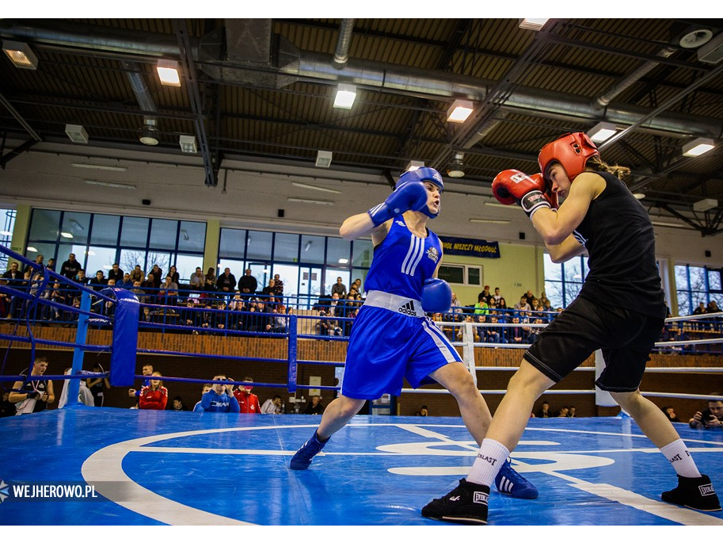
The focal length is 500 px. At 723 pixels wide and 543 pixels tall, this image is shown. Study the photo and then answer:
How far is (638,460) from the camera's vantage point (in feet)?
9.03

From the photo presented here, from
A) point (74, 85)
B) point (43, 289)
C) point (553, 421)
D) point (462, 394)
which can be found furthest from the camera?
point (74, 85)

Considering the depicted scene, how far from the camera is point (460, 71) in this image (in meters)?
9.18

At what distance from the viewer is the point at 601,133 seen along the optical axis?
9.87 m

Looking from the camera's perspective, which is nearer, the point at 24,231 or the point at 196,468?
the point at 196,468

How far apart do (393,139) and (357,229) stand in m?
11.2

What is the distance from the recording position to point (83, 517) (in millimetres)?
1375

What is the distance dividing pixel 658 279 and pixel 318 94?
9.02 m

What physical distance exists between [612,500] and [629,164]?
13.3m

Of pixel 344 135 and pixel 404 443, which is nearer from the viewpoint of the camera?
pixel 404 443

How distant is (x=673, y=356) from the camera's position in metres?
12.1

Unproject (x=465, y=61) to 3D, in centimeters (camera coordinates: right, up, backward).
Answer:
(190, 384, -911)

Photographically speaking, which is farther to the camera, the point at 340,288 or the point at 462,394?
the point at 340,288

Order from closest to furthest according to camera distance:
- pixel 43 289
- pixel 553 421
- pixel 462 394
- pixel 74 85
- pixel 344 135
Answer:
pixel 462 394 → pixel 43 289 → pixel 553 421 → pixel 74 85 → pixel 344 135

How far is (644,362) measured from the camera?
1.86 m

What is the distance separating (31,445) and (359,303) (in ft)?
27.1

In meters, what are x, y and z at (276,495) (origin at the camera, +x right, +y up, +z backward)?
(-0.29, -0.78, -1.72)

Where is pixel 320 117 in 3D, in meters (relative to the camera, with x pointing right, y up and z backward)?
(-0.98, 3.63, -11.73)

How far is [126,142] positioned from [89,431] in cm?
1208

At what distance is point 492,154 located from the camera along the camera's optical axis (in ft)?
38.5

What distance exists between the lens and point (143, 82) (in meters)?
9.57

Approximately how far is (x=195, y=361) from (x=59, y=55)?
6.74m

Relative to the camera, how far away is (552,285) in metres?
15.6
